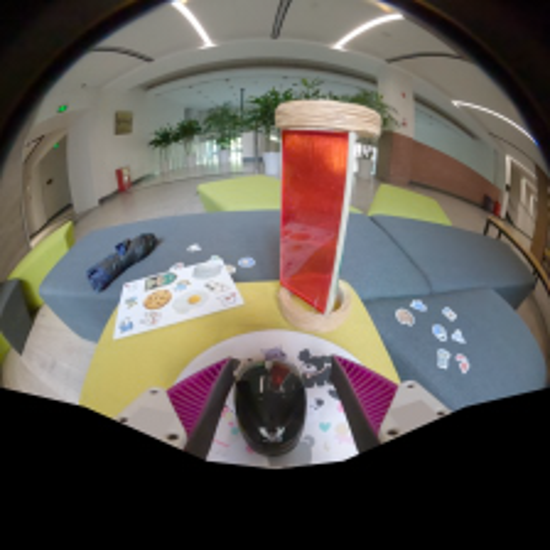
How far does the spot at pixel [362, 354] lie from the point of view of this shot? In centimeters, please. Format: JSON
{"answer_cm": 24.2}
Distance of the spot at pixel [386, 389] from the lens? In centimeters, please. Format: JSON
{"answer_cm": 8.9}
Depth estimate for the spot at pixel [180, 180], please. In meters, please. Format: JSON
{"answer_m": 3.820}
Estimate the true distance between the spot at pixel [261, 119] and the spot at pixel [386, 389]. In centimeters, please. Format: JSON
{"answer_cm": 392.7}
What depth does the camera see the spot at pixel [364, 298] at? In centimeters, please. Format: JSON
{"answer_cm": 40.4}
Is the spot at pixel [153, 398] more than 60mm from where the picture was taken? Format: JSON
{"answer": true}
